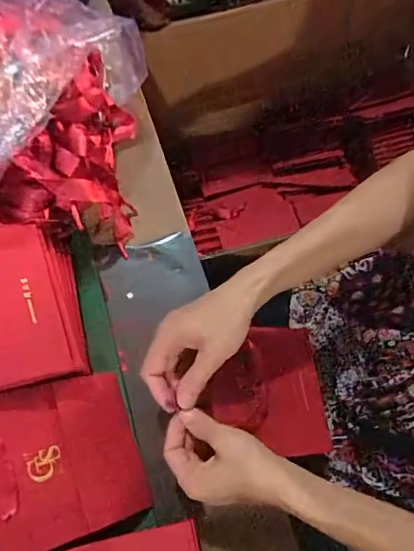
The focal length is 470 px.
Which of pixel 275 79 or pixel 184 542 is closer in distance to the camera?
pixel 184 542

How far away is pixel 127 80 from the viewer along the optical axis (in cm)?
58.0

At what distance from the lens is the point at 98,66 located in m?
0.568

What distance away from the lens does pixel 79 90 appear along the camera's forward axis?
519mm

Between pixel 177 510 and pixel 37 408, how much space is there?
0.540 feet

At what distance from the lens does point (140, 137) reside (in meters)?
0.571

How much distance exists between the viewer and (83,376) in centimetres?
45.6

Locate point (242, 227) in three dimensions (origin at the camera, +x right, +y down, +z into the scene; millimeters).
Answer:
(65, -77, 841)

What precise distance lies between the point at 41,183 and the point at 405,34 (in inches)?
28.52

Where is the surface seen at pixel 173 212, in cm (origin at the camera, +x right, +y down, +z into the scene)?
(-3.5, -6.6, 55.1)

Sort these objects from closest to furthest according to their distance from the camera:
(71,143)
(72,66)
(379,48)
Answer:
(72,66)
(71,143)
(379,48)

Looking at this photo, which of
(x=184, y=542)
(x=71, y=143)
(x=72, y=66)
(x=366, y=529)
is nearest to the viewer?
(x=366, y=529)

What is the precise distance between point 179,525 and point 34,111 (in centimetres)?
38.3

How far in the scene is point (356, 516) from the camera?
0.335 metres

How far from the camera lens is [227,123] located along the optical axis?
0.942 meters

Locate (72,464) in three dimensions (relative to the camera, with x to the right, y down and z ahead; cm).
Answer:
(-12.2, 17.5, 41.4)

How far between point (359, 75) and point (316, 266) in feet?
2.062

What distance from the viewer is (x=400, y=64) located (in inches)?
35.81

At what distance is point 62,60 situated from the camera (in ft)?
1.472

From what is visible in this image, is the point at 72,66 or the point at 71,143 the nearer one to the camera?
the point at 72,66

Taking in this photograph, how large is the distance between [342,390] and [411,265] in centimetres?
16.5

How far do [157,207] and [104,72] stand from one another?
0.550 ft

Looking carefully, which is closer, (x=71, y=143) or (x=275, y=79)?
(x=71, y=143)
